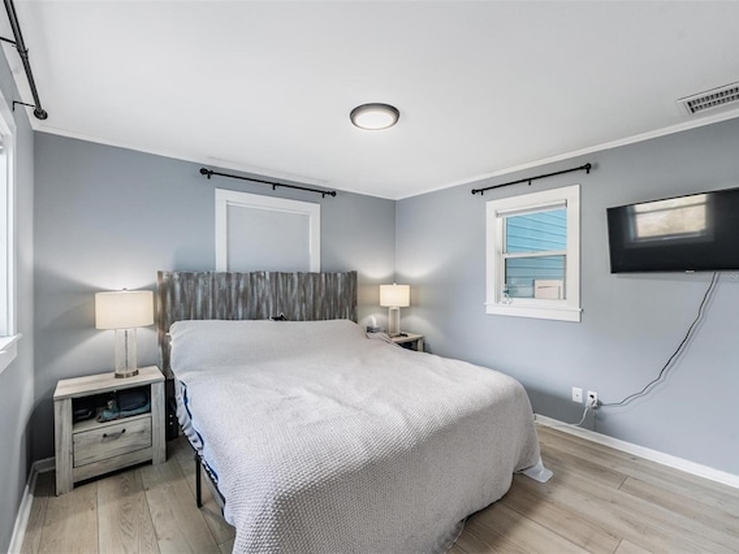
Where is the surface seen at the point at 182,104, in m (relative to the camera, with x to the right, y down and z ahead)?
(-1.16, -1.07, 2.12)

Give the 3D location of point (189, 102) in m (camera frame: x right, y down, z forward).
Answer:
(-1.10, -1.07, 2.09)

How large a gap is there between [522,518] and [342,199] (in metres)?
3.32

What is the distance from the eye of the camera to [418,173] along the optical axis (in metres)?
3.58

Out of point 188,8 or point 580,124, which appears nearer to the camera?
point 188,8

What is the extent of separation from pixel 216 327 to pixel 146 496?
1151 millimetres

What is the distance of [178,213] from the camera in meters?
2.96

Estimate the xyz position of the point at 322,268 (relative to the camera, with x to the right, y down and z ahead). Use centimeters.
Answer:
(-54, -9, 391)

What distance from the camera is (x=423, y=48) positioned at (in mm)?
1631

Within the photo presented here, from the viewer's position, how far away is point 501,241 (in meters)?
3.59

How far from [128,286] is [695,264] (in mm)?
4084

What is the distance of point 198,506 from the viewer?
6.52 ft

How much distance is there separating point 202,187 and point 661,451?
422cm

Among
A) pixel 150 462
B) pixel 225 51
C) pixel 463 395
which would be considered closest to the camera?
pixel 225 51

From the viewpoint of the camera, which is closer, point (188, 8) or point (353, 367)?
point (188, 8)

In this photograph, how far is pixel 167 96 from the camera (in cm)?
203

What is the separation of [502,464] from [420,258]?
264 cm

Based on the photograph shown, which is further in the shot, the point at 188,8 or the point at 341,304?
the point at 341,304

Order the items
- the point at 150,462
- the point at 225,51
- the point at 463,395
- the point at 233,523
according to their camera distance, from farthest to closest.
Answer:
the point at 150,462 → the point at 463,395 → the point at 225,51 → the point at 233,523

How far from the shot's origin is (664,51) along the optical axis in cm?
168

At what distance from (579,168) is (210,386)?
10.6 ft

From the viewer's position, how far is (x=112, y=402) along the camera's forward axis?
2355 mm

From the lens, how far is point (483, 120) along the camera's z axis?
7.82 feet
